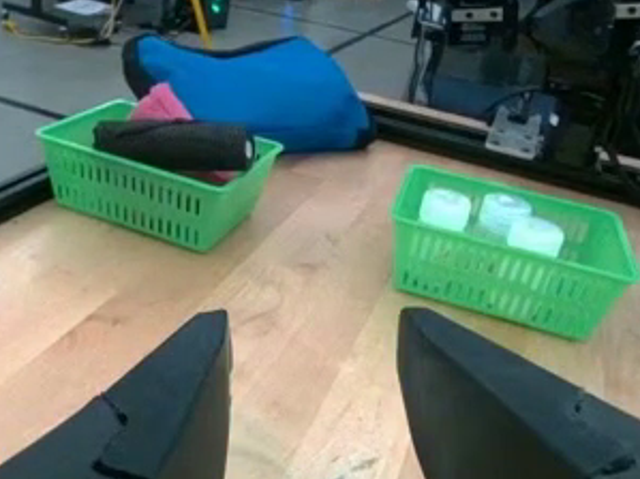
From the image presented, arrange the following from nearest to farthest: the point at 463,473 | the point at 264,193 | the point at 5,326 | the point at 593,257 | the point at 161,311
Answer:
the point at 463,473
the point at 5,326
the point at 161,311
the point at 593,257
the point at 264,193

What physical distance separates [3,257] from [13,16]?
4634mm

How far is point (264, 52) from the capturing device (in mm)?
722

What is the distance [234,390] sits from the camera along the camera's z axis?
0.36 metres

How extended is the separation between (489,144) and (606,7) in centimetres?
23.9

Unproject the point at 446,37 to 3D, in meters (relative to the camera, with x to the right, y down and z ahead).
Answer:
(0.106, -0.173, 0.598)

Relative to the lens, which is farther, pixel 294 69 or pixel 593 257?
pixel 294 69

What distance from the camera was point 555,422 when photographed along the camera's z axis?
0.233 ft

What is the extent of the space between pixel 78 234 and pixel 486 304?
0.28 m

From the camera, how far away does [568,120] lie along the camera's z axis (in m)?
0.73

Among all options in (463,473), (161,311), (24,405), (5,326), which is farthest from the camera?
(161,311)

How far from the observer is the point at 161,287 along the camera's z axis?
43.3 cm

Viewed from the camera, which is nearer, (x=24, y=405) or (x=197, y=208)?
(x=24, y=405)

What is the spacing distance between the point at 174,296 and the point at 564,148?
47.8 centimetres

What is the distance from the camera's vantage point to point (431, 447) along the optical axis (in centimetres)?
9.5

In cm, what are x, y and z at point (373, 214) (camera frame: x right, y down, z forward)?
(4.3, -2.1, 59.0)

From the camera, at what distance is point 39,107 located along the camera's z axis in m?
3.05

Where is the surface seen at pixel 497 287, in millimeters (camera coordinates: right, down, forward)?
(112, 30, 457)

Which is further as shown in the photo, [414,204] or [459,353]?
[414,204]

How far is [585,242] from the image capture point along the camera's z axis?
53.1 centimetres

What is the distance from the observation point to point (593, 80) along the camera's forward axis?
70.4 cm

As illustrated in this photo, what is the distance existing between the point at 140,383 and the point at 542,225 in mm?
419

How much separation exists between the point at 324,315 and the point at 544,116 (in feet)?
1.37
